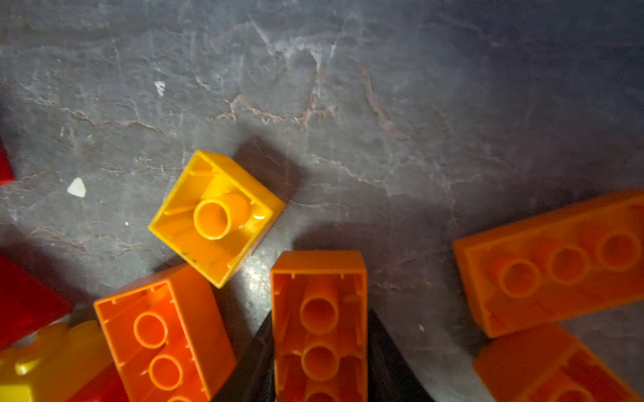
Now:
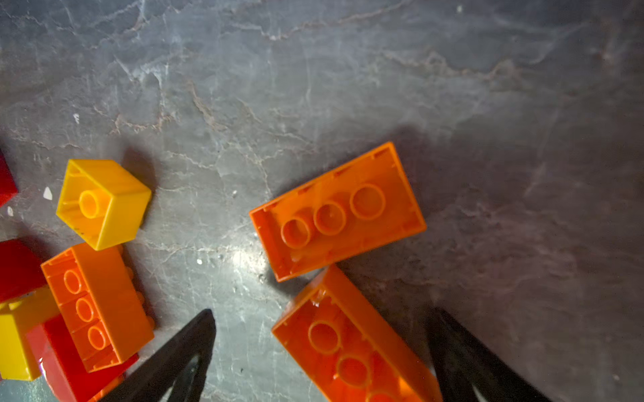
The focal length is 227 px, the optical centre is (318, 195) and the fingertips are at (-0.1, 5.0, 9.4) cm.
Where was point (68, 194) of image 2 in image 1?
[176, 199]
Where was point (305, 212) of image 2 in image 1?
[537, 256]
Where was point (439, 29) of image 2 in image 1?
out of view
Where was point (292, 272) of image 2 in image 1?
[510, 326]
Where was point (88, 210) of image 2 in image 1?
[207, 227]
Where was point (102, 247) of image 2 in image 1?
[226, 282]
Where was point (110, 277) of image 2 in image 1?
[207, 323]
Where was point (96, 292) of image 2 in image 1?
[198, 349]
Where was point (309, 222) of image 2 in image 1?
[541, 267]
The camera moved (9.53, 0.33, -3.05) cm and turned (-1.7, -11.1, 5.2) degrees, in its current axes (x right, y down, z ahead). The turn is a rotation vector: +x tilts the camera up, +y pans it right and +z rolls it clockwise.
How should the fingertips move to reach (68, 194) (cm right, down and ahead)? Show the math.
In image 1: (176, 199)
Lens distortion: small
With the camera's turn undone = (176, 199) rotated by (1.7, 11.1, -5.2) degrees = (232, 202)
Parallax in x = 232 - 68 = 164 px
Pixels from centre = 232 - 318 = -86 px
Depth = (focal length * move right - pixels from centre * move ahead) / parallax = (227 * 9.53 - (-86) * (-3.05)) / 164 = (2163.31 - 262.3) / 164 = 1901.01 / 164 = 11.6 cm
Right of the camera = (x - centre x) * depth / focal length = (68 - 318) * 11.6 / 227 = -12.8 cm
Down from the camera = (y - centre y) * depth / focal length = (194 - 195) * 11.6 / 227 = -0.1 cm
From the fingertips = (right, down, depth) - fingertips = (-12.8, -0.1, 11.6) - (-0.1, 5.0, 9.4) = (-12.7, -5.1, 2.2) cm
Is that point where the fingertips would close? no
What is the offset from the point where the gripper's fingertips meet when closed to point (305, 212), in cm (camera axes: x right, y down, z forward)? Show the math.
In image 1: (537, 256)
Lens distortion: small
With the camera's turn undone = (537, 256) rotated by (1.7, 11.1, -5.2) degrees = (647, 236)
Parallax in x = 647 - 305 = 342 px
Pixels from centre = 647 - 318 = 329 px
Depth = (focal length * move right - pixels from centre * move ahead) / parallax = (227 * 9.53 - 329 * (-3.05)) / 342 = (2163.31 - (-1003.45)) / 342 = 3166.76 / 342 = 9.3 cm
Right of the camera = (x - centre x) * depth / focal length = (305 - 318) * 9.3 / 227 = -0.5 cm
Down from the camera = (y - centre y) * depth / focal length = (212 - 195) * 9.3 / 227 = 0.7 cm
From the fingertips = (right, down, depth) - fingertips = (-0.5, 0.7, 9.3) - (-0.1, 5.0, 9.4) = (-0.4, -4.3, -0.1) cm
Is that point where the fingertips would close? no
